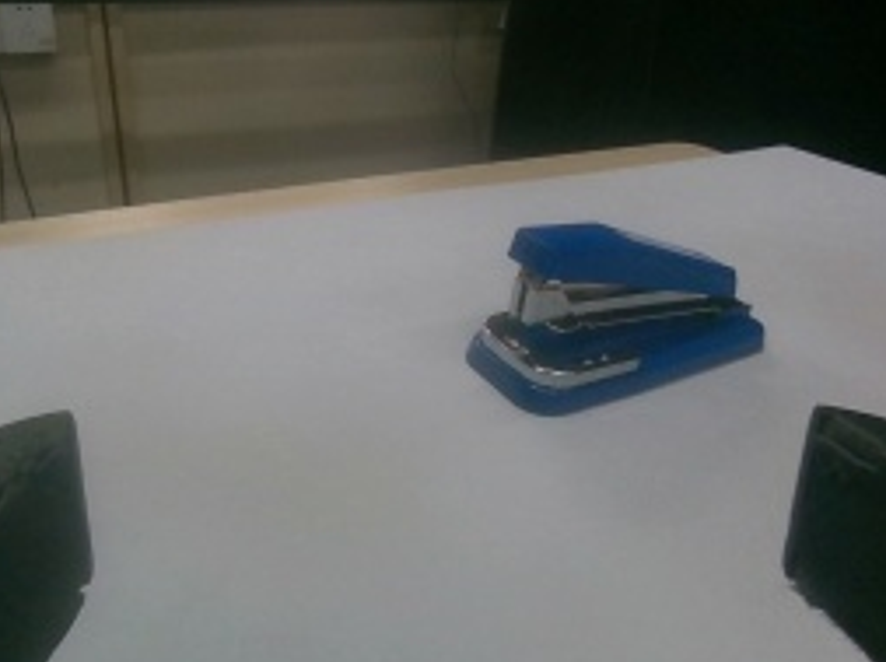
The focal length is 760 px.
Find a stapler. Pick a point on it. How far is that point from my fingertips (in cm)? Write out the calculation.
Where the fingertips would meet: at (426, 443), depth ≈ 11.4 cm
Stapler: at (625, 316), depth ≈ 30.7 cm
Forward = object depth − fingertip depth = 30.7 − 11.4 = 19.3 cm
Right of the fingertips ≈ 9.7 cm
Down from the fingertips ≈ -3.8 cm
Straight-line distance = √(forward² + right² + down²) = √(19.3² + 9.7² + (-3.8)²) = 21.9 cm
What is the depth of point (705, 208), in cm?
49.9
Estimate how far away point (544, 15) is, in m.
1.383
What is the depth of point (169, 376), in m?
0.300
